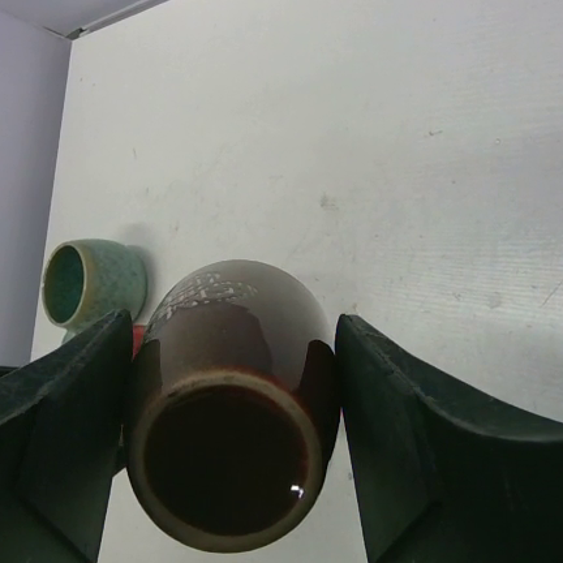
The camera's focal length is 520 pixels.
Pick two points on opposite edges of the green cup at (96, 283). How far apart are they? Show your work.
Physical size ≈ 12.3 cm
Opposite edges: (42, 298), (146, 270)
Apparent size = √((146 − 42)² + (298 − 270)²) = 108 px
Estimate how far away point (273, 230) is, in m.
0.479
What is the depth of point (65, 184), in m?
0.739
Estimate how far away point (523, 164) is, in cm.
34.4
